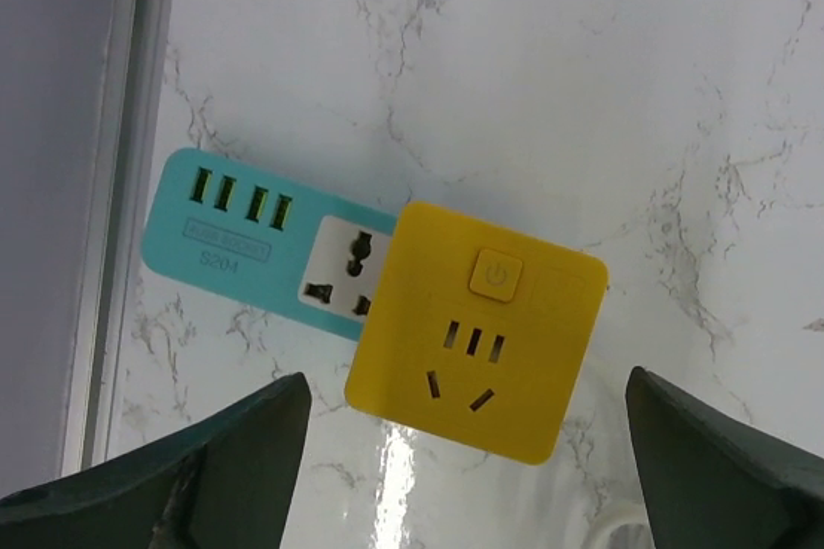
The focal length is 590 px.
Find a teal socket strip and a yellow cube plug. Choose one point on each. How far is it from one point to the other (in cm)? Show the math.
Teal socket strip: at (234, 229), depth ≈ 20.9 cm
Yellow cube plug: at (476, 331), depth ≈ 15.6 cm
Difference in the image plane ≈ 9.4 cm
Depth difference = 20.9 - 15.6 = 5.3 cm
Distance = √(difference in the image plane² + depth difference²) = √(9.4² + 5.3²) = 10.8 cm
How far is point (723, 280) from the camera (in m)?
0.246
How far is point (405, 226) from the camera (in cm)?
15.6
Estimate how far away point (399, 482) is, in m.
0.251
